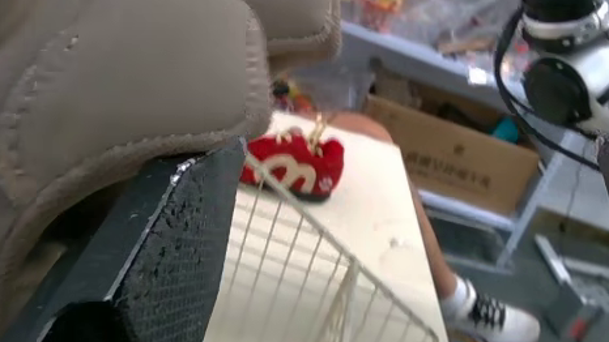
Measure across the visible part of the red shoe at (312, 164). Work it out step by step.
True size ≈ 8.6 cm
Edge pixels: (281, 133), (335, 187)
Size in pixels = √((335 - 281)² + (187 - 133)²) = 76 px
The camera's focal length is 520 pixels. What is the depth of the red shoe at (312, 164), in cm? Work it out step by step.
Depth = focal length × true size / size in pixels = 520 × 8.6 / 76 = 58.8 cm
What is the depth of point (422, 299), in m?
0.495
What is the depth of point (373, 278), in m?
0.271
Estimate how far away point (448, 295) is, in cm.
100.3
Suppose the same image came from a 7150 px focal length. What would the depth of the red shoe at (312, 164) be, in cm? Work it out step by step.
Depth = focal length × true size / size in pixels = 7150 × 8.6 / 76 = 809.1 cm
